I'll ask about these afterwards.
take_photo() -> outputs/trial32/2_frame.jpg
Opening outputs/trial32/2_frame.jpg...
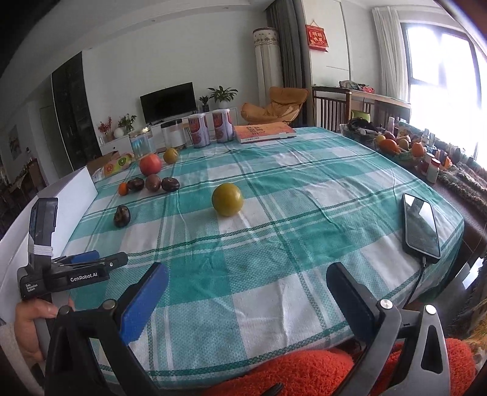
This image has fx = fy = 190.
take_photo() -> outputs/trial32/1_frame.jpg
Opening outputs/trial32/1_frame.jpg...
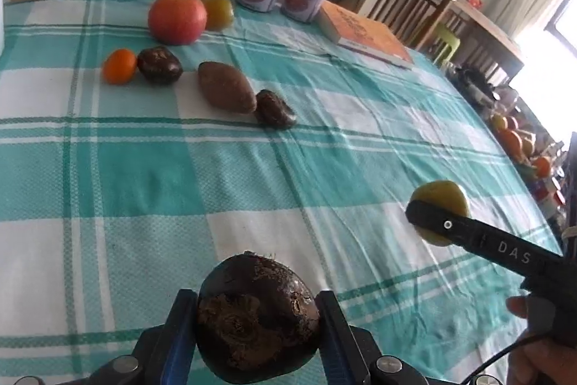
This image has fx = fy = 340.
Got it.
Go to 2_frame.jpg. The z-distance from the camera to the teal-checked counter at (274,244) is nine inches.
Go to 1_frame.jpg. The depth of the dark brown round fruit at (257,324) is four inches.
